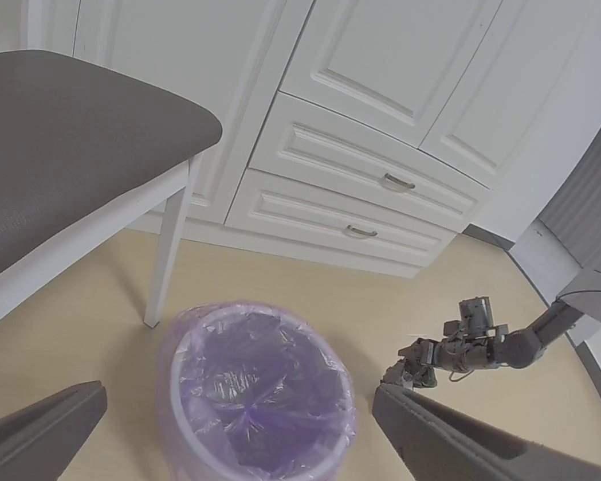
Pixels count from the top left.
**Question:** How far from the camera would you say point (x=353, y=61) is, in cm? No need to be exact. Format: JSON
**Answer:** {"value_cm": 56}

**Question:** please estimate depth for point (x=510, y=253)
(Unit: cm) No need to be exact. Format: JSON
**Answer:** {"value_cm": 234}

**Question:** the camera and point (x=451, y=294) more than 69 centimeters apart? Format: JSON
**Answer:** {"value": true}

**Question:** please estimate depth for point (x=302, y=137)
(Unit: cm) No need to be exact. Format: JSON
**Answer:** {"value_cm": 64}

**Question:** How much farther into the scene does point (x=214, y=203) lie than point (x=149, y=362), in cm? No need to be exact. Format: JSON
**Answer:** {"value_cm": 22}

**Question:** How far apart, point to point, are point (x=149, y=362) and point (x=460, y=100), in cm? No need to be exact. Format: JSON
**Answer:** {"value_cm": 92}

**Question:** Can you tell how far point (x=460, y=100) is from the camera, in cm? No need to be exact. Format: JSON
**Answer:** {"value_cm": 68}

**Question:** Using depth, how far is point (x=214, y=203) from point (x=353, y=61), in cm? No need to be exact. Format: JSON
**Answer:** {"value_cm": 45}

